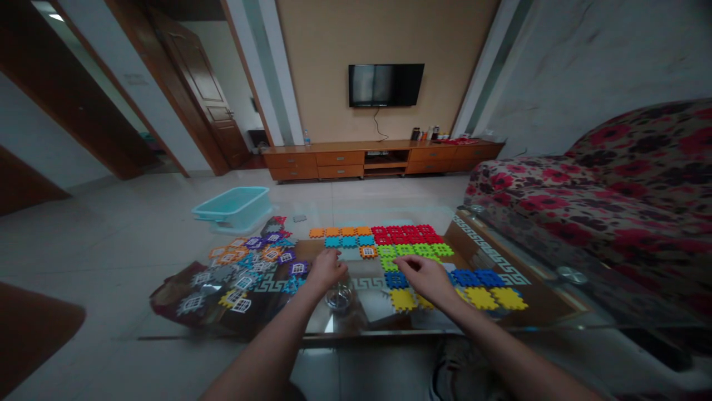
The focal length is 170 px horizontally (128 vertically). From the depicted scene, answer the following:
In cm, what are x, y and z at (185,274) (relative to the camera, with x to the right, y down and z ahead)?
(-64.5, 39.2, 68.5)

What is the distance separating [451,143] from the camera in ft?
5.966

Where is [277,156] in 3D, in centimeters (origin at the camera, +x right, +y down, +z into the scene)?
(-75.7, -62.9, 188.6)

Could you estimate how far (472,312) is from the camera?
262 millimetres

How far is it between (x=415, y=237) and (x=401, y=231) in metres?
0.054

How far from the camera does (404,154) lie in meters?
2.208

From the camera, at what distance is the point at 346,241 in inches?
22.82

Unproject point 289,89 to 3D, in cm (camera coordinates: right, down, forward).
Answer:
(-54.4, -136.8, 162.6)

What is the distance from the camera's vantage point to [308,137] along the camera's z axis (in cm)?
202.5

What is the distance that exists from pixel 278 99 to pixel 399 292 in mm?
2181

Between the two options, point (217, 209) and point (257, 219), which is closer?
point (217, 209)

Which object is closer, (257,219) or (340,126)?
(257,219)

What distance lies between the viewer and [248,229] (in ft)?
2.164

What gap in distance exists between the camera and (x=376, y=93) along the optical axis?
4.191m

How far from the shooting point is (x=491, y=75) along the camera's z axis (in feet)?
5.323

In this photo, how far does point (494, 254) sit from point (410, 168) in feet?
5.254

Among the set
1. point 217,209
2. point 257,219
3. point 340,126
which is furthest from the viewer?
point 340,126

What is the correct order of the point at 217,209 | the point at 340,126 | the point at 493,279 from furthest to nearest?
the point at 340,126
the point at 217,209
the point at 493,279

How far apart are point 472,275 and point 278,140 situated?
2239mm

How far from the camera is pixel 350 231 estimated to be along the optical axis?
63.5 centimetres

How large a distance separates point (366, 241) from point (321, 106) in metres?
1.977

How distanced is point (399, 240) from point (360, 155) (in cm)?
146.9
